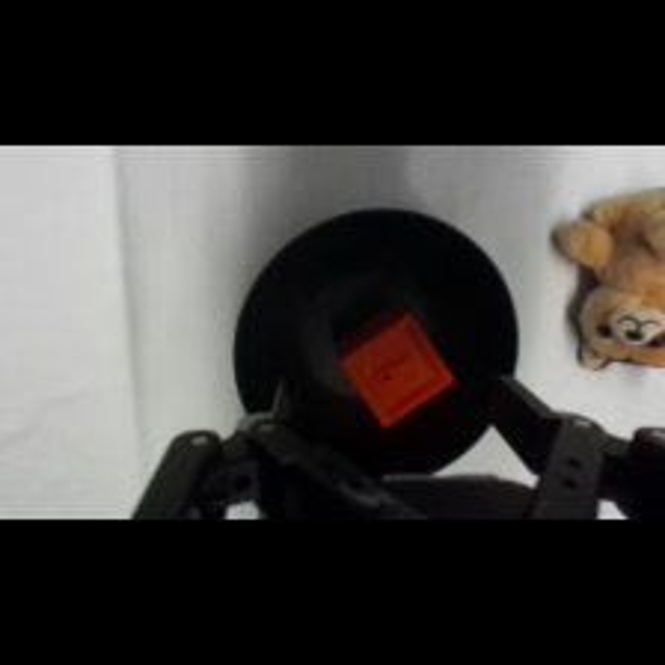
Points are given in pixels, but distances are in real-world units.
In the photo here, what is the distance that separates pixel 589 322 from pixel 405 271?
14.1 centimetres

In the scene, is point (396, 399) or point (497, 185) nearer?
point (396, 399)

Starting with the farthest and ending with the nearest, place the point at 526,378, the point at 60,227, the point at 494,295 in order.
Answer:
the point at 526,378, the point at 60,227, the point at 494,295

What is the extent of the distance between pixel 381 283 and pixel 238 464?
7.60 inches

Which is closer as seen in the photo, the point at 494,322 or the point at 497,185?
the point at 494,322

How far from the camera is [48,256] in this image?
24.8 cm

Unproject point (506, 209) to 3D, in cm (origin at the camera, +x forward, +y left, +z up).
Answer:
(26.8, -12.9, 9.6)

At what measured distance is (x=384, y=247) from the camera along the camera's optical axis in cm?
24.2

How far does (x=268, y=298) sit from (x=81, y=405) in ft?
0.56

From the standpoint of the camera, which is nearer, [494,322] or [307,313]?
[494,322]

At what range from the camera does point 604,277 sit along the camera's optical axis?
0.841 ft

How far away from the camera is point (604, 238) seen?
0.25m

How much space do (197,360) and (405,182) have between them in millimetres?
202

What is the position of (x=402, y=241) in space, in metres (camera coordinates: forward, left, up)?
(0.231, -0.044, 0.061)

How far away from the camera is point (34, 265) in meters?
0.25

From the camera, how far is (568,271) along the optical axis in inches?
11.07

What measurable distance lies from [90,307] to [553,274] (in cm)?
34.8

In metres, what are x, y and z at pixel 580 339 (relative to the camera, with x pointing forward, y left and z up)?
(0.293, -0.201, -0.002)

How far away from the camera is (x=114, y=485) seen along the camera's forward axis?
0.28 meters

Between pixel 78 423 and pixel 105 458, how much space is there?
1.35 inches

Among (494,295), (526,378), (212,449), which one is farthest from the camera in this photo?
(526,378)

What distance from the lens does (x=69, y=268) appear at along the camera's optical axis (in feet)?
0.82

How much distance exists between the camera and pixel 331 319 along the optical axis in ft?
0.88
